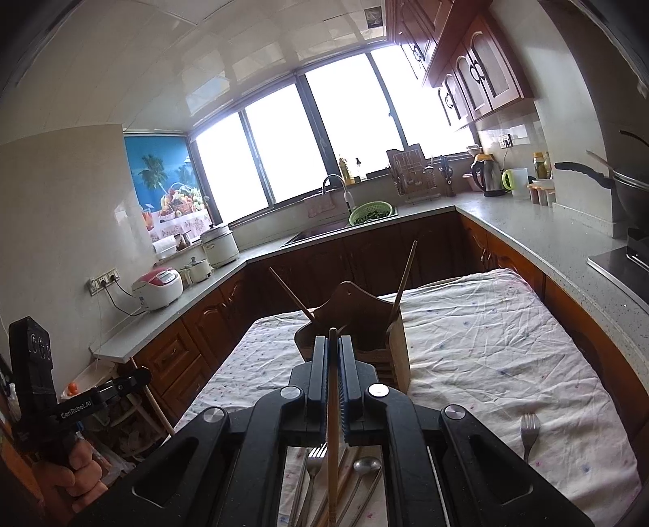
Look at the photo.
Operator: distance from camera to the spot at pixel (463, 262)? No need to be exact. Reply in plain English.
Robot: 136 centimeters or so.
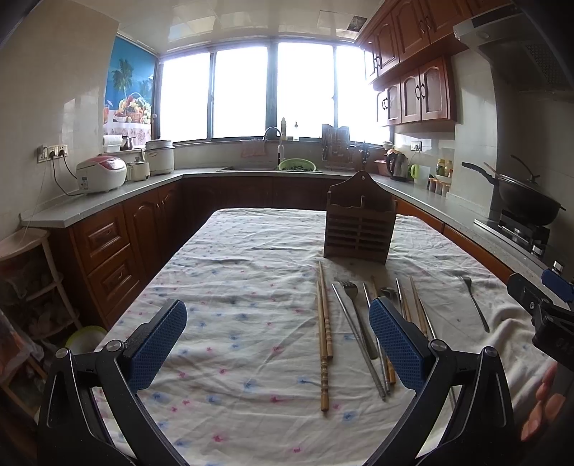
Operator: distance from camera to the spot at pixel (186, 207)? No need to be exact. Reply in plain English.
Robot: 168 centimeters or so.
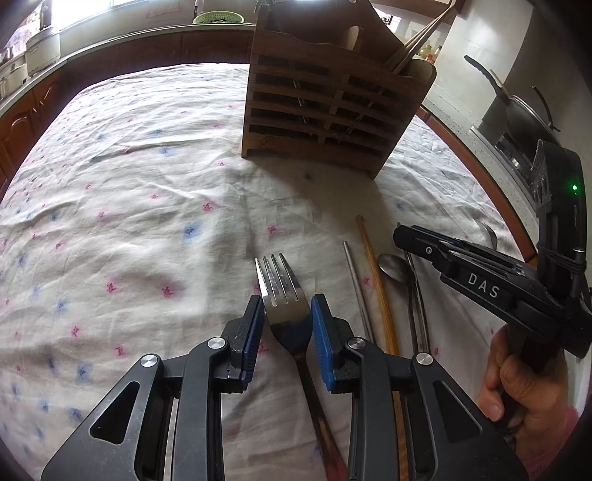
Operator: distance from camera to the spot at pixel (304, 120)? No need to be exact. Reply in plain English.
Robot: 17 centimeters or so.
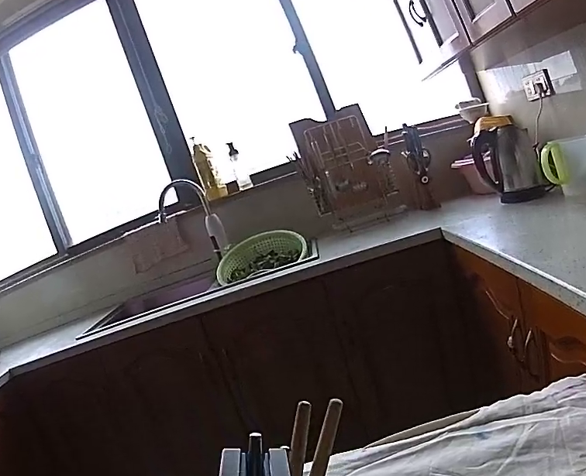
Operator: distance from camera to the spot at pixel (481, 215)? No need to be exact. Reply in plain English.
Robot: 124 centimeters or so.
